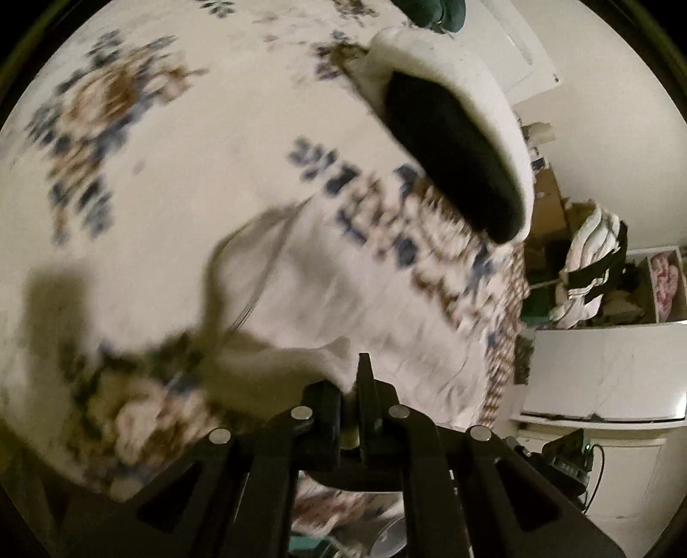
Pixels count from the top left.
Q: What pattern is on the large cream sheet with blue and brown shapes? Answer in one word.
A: Floral
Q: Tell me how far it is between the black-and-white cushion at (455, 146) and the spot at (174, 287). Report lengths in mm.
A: 372 mm
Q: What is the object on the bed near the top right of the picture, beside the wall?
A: It is a cushion or pillow.
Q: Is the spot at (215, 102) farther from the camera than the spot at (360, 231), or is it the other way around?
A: The spot at (360, 231)
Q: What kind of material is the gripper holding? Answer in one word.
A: Cloth
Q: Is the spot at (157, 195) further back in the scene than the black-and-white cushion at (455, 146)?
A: No
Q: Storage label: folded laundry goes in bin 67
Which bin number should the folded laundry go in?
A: The folded laundry should go in bin 67.
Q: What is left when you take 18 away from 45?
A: Taking 18 away from 45 leaves 27.
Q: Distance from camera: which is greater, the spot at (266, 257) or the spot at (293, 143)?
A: The spot at (293, 143)
